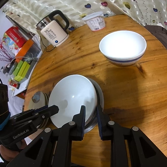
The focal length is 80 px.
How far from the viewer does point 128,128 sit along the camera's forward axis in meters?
0.06

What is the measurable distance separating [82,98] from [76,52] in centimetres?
23.1

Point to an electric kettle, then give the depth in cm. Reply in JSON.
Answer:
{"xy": [54, 33], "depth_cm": 41.4}

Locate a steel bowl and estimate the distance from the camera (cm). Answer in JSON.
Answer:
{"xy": [101, 95], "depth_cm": 13.3}

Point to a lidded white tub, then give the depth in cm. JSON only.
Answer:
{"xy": [96, 21], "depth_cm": 29.2}

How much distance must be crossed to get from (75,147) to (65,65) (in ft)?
0.94

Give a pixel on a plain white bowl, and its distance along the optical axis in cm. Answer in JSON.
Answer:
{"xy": [73, 97], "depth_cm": 17.4}

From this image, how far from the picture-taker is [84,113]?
9.6cm

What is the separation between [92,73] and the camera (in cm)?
22.4

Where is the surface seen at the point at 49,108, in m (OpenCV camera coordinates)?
(-0.070, 0.050, 0.143)

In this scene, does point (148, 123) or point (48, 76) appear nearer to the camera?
point (148, 123)

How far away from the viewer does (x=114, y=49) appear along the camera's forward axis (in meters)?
0.18

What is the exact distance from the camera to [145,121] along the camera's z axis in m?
0.10

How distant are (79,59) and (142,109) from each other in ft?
0.83

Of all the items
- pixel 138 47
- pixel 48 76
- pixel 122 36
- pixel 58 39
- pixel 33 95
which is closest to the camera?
pixel 138 47

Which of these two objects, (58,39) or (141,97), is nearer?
(141,97)

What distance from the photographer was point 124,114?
0.14 meters

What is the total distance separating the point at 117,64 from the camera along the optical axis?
19.5cm

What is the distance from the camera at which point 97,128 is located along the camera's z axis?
14.8cm

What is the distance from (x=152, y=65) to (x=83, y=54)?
241 mm

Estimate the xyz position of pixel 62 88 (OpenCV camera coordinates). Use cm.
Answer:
(-4.7, 1.1, 17.5)

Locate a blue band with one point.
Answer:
[125, 60]
